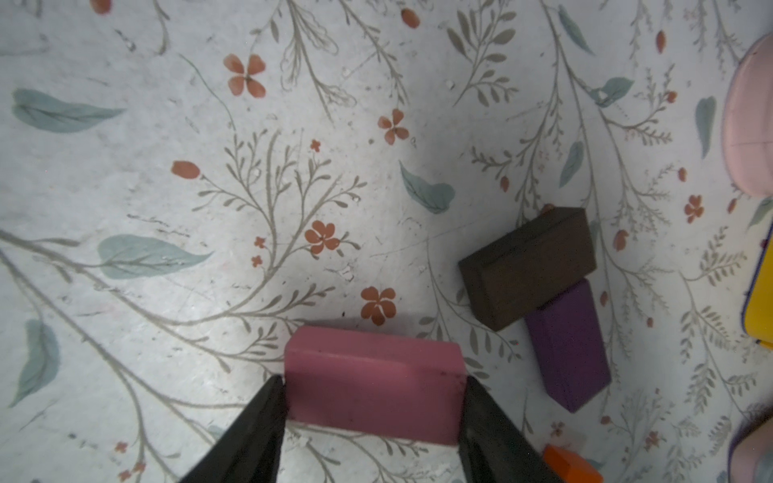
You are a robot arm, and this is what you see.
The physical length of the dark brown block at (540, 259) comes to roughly 2.4 in.
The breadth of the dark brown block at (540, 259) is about 1.3 in.
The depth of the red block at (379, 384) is 3.5 in.
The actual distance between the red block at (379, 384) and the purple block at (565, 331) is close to 3.8 in.
